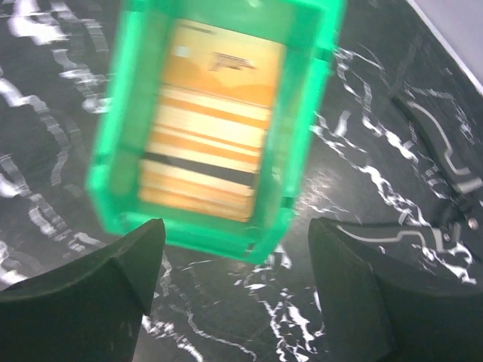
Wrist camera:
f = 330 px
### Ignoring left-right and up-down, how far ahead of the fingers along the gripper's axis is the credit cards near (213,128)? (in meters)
Approx. 0.11 meters.

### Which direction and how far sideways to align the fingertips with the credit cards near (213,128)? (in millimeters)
It's 10 millimeters left.

